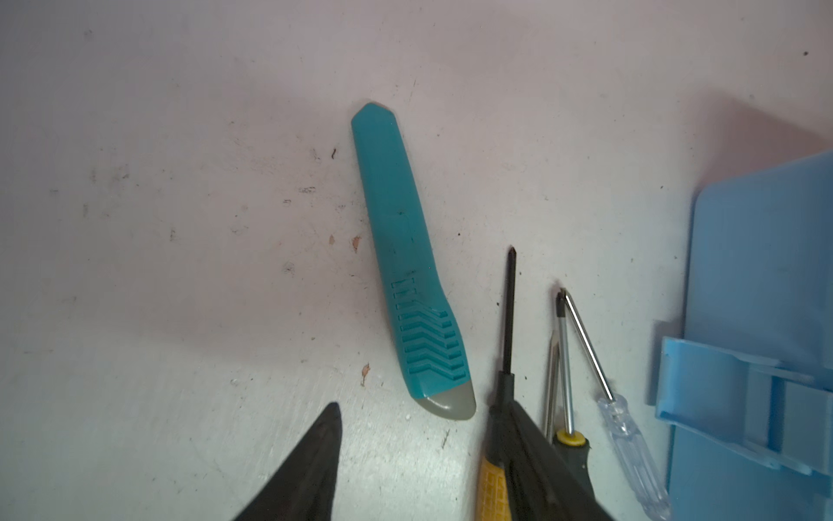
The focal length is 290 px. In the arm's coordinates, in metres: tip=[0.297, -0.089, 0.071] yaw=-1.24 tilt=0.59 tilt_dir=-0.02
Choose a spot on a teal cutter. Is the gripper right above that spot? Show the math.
Teal cutter: pixel (405, 252)
Spot straight below the gripper: (389, 369)
Error right in the image ≈ 0.005 m
Error up in the image ≈ 0.058 m
Image right, in the arm's axes = (cos(yaw), sin(yaw)) = (cos(-1.24), sin(-1.24)) = (0.325, -0.946)
Image up, in the arm's axes = (-sin(yaw), cos(yaw)) = (0.946, 0.325)
Move = error right × image right + error up × image up = 0.005 × (0.325, -0.946) + 0.058 × (0.946, 0.325) = (0.056, 0.014) m
Goal = tip + move = (0.297, -0.089) + (0.056, 0.014) = (0.353, -0.075) m
Length of the move = √(0.056² + 0.014²) = 0.058 m
Lined up (within 0.02 m)? 0.058 ≥ 0.02, so no
